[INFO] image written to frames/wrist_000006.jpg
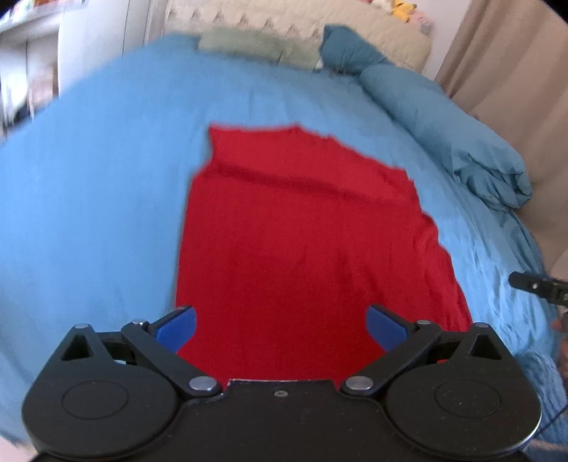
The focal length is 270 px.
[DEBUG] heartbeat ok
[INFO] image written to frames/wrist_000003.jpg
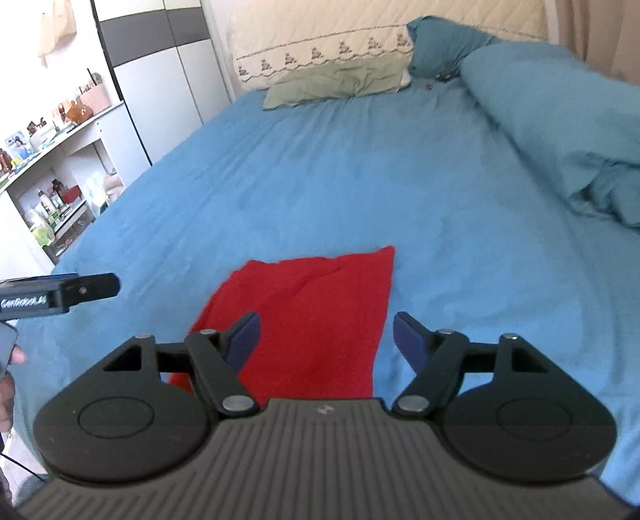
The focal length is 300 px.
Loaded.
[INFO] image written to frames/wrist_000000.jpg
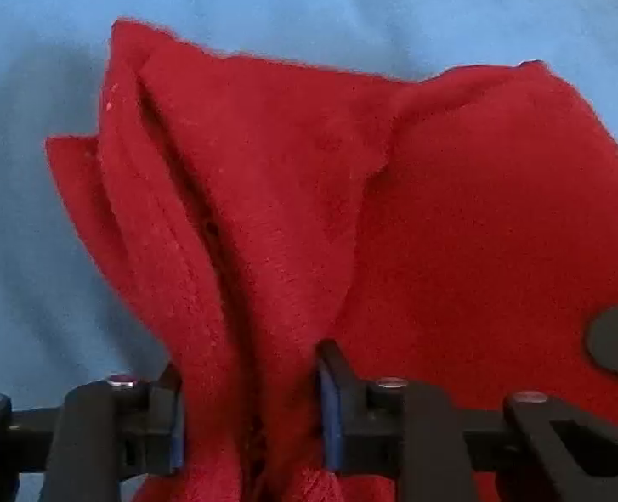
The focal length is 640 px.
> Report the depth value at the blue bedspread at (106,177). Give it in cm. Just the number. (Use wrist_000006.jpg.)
33.1
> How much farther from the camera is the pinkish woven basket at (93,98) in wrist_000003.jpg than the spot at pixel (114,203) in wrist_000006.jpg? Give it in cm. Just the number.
53.1
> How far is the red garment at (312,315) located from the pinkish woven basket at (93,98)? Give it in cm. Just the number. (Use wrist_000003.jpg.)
130.0
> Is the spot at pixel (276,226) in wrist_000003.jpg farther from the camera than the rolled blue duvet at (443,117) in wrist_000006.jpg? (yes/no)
No
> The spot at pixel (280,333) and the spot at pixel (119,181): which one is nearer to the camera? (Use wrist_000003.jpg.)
spot at pixel (280,333)
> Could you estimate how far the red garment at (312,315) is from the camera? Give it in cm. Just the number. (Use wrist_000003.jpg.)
32.6
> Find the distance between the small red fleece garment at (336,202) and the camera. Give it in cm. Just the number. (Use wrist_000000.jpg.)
21.4
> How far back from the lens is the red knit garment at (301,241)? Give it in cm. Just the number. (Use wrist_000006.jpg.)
33.9
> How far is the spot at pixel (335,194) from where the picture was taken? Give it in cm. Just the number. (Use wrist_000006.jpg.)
43.0
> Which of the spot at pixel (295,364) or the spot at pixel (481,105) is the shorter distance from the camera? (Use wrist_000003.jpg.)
spot at pixel (295,364)
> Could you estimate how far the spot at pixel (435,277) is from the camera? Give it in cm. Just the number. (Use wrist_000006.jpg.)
36.4
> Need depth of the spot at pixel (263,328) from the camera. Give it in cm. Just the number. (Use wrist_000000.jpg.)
15.5
